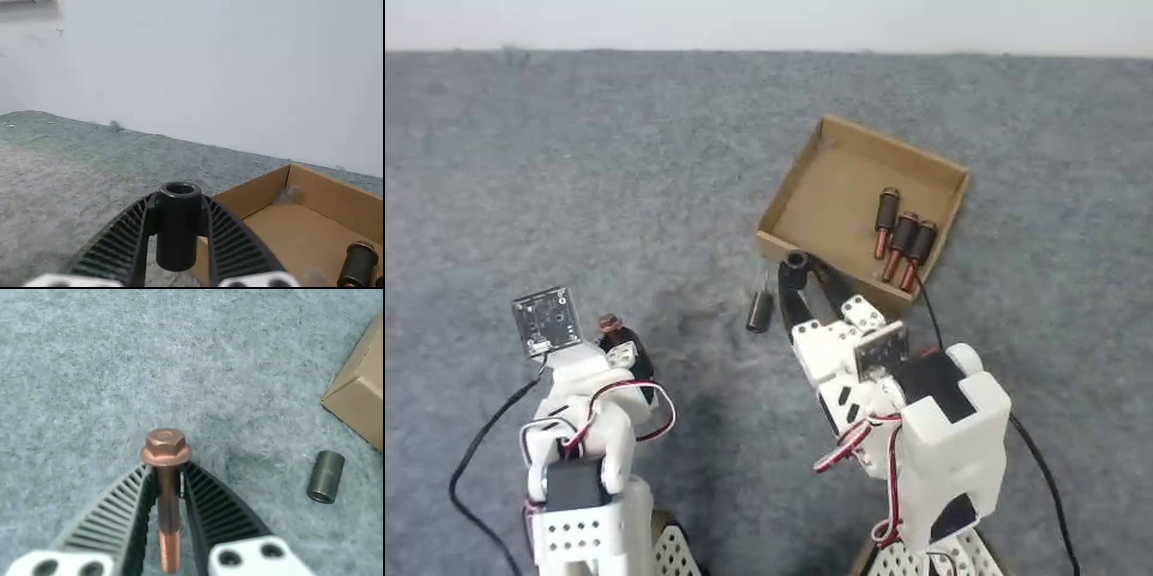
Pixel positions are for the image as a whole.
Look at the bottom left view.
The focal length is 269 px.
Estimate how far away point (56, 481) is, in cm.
16.9
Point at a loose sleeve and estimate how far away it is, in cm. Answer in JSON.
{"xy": [325, 476], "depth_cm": 18.9}
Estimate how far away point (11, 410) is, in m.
0.18
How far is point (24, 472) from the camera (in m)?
0.17
